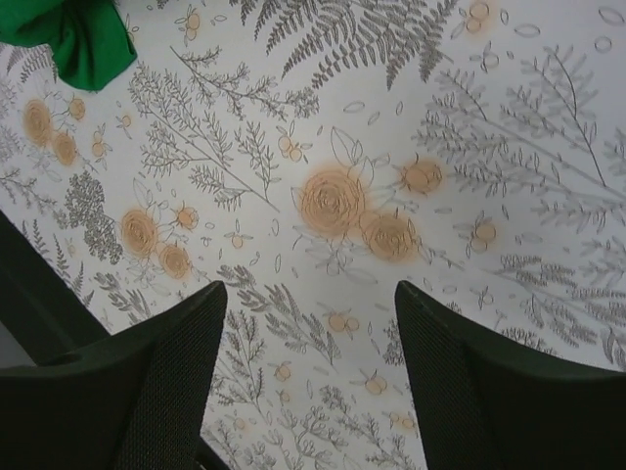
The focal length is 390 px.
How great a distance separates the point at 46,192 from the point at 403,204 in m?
0.328

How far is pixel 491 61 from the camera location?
187mm

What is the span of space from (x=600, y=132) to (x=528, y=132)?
29 mm

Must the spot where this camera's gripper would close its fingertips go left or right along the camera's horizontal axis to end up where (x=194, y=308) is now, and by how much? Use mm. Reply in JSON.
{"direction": "left", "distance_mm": 33}

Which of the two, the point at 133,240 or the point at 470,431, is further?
the point at 133,240

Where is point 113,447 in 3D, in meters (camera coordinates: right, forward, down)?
(-0.035, 0.068, 0.037)

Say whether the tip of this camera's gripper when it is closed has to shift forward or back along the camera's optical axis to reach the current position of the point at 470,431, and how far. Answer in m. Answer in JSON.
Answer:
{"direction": "back", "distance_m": 0.072}

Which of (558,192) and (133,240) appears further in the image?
(133,240)

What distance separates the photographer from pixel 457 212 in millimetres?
207

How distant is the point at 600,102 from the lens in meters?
0.172

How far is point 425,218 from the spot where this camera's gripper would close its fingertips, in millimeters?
96

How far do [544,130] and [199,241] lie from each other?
0.228 meters

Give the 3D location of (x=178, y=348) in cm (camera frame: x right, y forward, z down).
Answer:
(-3.4, 9.6, 2.7)

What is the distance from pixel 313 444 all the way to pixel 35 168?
344 mm

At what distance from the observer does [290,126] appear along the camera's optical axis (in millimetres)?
238

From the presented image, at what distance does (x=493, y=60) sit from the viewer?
18.7 cm

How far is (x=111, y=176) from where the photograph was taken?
0.312 metres

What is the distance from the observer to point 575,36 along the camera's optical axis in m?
0.172

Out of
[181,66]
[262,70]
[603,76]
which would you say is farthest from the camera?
[181,66]

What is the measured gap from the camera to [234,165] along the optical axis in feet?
0.855

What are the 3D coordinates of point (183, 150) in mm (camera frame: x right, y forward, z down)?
(-94, 277, -64)

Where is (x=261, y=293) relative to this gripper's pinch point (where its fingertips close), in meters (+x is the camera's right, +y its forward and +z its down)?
(-0.035, 0.122, 0.019)

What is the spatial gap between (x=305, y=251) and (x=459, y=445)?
0.175 m

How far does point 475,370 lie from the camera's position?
7.5 centimetres

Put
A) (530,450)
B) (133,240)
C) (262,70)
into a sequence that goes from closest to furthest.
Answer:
(530,450)
(262,70)
(133,240)

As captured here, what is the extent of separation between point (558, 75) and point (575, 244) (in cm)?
8.0

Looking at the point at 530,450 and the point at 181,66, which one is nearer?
the point at 530,450
